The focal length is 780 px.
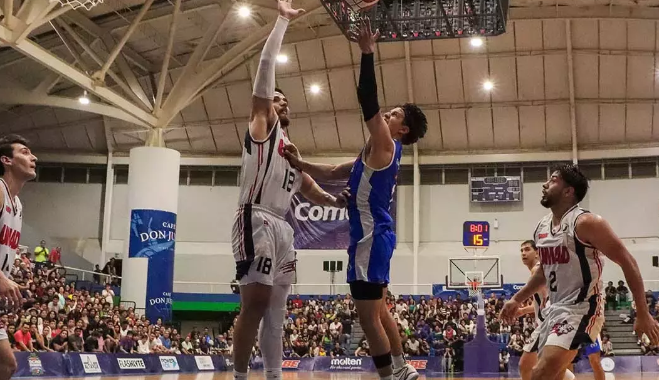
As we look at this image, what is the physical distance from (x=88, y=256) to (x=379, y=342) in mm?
32376

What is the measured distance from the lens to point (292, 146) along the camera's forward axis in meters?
5.70

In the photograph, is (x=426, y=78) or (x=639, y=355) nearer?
(x=639, y=355)

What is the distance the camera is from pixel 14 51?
88.9 feet

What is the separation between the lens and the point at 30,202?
3662 centimetres

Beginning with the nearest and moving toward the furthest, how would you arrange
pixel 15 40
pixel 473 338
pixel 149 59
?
pixel 15 40 < pixel 473 338 < pixel 149 59

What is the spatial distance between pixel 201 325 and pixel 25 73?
13.7 m

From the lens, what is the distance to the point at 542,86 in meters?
32.0

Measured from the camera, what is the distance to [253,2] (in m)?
25.5

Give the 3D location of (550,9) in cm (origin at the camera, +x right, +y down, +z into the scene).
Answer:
(807, -657, 2834)

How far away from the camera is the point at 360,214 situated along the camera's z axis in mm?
5694

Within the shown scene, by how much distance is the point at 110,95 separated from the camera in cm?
2497

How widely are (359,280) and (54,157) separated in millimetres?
33349

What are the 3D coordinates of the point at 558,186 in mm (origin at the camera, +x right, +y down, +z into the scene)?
(1732, -26, 5868)

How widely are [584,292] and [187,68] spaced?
21961 millimetres

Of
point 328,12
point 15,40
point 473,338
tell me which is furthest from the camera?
point 473,338

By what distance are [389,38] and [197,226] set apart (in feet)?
86.4

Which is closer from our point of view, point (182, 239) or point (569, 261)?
point (569, 261)

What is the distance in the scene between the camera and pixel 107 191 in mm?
36188

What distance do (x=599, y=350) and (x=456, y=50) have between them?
71.5 feet

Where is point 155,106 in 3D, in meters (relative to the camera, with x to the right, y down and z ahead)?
(-6.07, -2.89, 27.16)

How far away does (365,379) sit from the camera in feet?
62.6
